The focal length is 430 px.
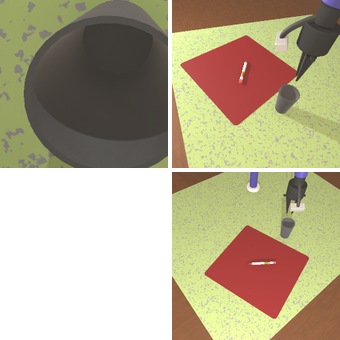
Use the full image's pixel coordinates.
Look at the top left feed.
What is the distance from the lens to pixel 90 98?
0.248 meters

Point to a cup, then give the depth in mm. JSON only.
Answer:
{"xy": [110, 91], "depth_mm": 262}

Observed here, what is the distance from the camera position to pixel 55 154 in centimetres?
19.5

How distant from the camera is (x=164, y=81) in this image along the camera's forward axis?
8.96 inches

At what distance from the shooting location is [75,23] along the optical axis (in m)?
0.173
